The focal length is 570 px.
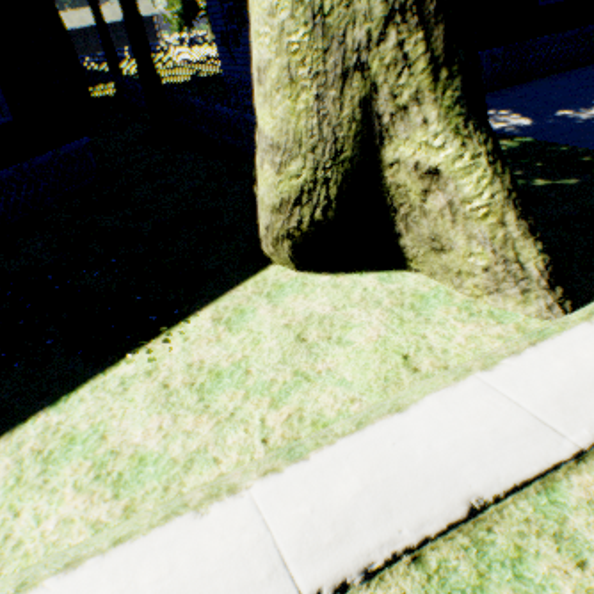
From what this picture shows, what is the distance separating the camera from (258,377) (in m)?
5.80

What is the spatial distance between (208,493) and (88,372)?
278 centimetres

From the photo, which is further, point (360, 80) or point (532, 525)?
point (360, 80)

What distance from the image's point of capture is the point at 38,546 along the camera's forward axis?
4.39 m

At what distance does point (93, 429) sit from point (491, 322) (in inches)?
163

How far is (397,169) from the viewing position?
6660mm

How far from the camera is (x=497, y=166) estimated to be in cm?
601

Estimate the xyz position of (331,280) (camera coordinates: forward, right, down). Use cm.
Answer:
(745, 47, -22)

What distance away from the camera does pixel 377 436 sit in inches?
180

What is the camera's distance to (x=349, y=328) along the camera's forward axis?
6.32 meters

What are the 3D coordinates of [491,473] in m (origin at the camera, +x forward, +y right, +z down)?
(4.03, 1.40, 1.27)

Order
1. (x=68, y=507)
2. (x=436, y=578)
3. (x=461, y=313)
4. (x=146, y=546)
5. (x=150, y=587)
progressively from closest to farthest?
(x=436, y=578) < (x=150, y=587) < (x=146, y=546) < (x=68, y=507) < (x=461, y=313)

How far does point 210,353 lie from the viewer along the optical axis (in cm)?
640

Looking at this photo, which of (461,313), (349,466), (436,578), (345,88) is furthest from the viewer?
(345,88)

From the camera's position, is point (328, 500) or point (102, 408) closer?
point (328, 500)

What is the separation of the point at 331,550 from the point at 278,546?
0.37 m

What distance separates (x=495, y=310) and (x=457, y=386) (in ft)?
4.97

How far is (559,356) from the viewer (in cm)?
504

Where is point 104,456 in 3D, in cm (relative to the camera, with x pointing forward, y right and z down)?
(517, -171, 142)

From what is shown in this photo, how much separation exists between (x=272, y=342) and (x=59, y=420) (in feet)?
7.50

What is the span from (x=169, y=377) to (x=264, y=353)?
102 centimetres

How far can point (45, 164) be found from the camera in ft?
44.8

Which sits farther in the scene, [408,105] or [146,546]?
[408,105]
